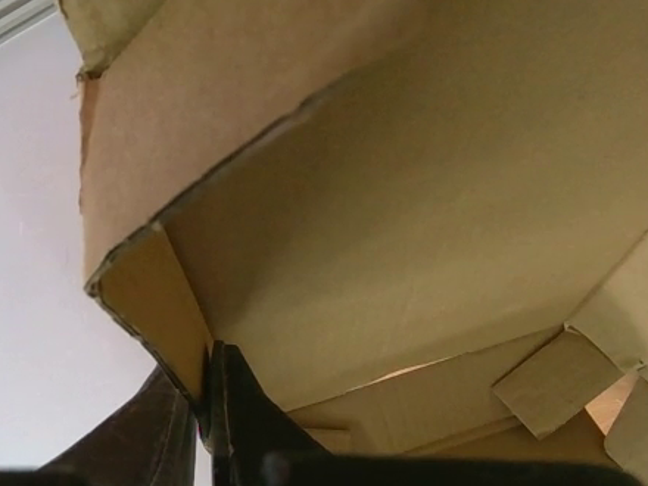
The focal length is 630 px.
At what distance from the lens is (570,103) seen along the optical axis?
144 millimetres

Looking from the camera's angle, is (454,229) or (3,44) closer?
(454,229)

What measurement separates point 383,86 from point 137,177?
0.057 m

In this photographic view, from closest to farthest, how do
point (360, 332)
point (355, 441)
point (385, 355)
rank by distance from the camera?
point (360, 332), point (385, 355), point (355, 441)

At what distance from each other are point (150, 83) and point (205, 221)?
0.055 meters

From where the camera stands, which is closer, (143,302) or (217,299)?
(143,302)

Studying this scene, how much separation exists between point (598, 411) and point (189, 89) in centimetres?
24.0

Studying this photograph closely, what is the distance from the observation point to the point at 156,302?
10.8cm

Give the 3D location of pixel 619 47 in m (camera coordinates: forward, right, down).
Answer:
(0.134, 0.054, -0.037)

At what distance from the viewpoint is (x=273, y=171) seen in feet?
0.418

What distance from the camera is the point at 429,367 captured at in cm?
25.4

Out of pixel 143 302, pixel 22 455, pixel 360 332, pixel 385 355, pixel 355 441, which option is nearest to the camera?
pixel 143 302

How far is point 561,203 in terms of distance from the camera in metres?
0.180

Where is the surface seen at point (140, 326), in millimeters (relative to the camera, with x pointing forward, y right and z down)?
(97, -29, 13)

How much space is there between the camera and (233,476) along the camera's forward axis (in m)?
0.070

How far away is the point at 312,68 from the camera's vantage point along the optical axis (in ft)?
0.219

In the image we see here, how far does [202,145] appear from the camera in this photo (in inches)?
2.83

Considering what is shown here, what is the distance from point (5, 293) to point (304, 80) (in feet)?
2.311

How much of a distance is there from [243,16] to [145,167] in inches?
0.83

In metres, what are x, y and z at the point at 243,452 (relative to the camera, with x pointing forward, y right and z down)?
(0.079, -0.010, 0.027)

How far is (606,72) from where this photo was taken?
0.139 metres

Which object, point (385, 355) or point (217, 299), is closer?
point (217, 299)
